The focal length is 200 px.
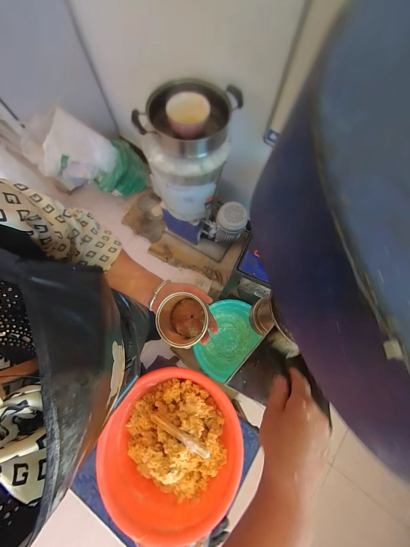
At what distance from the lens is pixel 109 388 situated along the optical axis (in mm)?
235

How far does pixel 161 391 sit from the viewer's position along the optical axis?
771 millimetres

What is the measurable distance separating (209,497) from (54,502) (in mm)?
731

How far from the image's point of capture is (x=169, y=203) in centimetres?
103.2

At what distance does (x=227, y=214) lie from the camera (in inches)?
43.52

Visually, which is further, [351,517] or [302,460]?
[351,517]

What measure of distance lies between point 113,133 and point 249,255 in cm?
189.4

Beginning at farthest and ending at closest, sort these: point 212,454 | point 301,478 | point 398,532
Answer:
point 398,532
point 212,454
point 301,478

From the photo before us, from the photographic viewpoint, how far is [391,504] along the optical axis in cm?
120.0

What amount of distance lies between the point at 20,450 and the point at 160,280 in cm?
28.4

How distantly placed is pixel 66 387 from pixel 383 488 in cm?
209.6

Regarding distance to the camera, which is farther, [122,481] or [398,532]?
[398,532]

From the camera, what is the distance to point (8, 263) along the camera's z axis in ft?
0.518

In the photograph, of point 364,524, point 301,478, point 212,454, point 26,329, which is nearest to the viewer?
point 26,329

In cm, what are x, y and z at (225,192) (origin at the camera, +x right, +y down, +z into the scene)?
(13.4, -52.5, 128.0)

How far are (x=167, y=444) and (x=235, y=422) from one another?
231 millimetres

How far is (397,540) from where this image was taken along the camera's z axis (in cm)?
113.0

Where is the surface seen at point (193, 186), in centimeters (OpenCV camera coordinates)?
(-4.8, -37.1, 84.5)

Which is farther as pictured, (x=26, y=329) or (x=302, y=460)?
(x=302, y=460)

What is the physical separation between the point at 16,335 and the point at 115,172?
156.8cm

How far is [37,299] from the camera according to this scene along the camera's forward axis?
17.3 centimetres

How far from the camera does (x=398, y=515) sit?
3.831ft

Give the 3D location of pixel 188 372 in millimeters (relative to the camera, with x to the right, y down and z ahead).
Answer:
(-56, 339, 674)
